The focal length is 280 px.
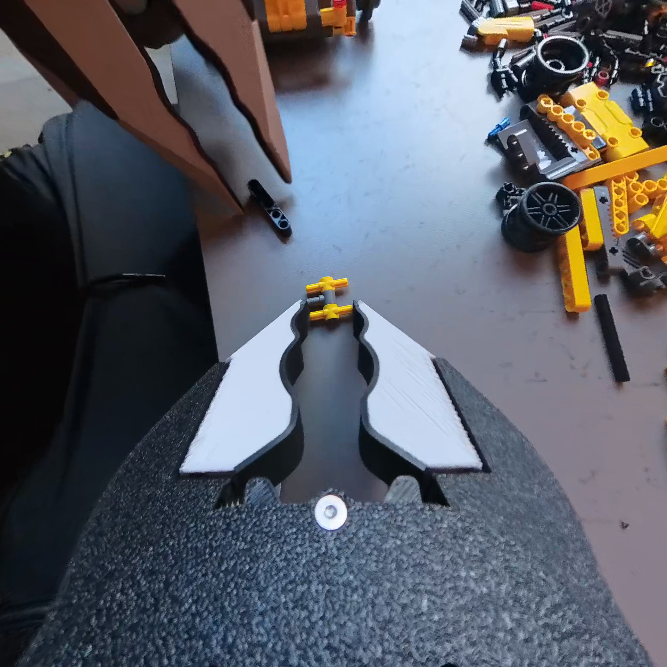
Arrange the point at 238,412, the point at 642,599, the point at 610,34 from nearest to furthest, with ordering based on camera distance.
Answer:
the point at 238,412 < the point at 642,599 < the point at 610,34

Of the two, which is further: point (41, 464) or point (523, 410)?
point (41, 464)

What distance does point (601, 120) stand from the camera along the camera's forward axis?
173 mm

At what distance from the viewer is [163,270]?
27.5 centimetres

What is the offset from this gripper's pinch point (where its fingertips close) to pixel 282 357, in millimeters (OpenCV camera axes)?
(-17, 22, -57)

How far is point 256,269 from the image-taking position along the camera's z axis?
0.531 feet

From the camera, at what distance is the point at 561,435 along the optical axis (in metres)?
0.139

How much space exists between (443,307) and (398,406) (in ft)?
0.310

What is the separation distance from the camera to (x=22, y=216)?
22.1cm

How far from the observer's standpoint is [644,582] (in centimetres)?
12.4

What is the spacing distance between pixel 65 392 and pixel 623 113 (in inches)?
17.37

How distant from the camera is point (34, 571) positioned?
0.663 ft

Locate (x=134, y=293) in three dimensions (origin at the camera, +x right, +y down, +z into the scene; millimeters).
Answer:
(-184, -37, 260)

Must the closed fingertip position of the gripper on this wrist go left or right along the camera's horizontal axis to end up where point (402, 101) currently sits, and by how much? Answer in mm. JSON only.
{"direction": "right", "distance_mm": 47}

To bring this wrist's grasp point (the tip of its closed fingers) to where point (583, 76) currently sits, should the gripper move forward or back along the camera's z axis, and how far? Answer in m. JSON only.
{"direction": "forward", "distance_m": 0.032}

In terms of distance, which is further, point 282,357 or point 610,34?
point 610,34

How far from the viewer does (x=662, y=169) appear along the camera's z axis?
6.79 inches

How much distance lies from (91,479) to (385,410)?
0.835 feet

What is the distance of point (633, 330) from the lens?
15.1cm

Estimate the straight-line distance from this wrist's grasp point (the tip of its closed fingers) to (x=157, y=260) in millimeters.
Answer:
219

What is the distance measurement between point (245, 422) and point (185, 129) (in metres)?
0.140

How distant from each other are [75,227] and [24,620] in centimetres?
29.2

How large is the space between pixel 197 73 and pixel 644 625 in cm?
39.1

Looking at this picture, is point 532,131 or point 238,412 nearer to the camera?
point 238,412

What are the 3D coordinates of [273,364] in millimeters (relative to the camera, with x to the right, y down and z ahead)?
(-20, 10, 93)

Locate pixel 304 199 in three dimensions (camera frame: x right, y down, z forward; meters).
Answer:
(-0.018, -0.082, 0.172)

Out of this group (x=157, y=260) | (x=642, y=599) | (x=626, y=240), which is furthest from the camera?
(x=157, y=260)
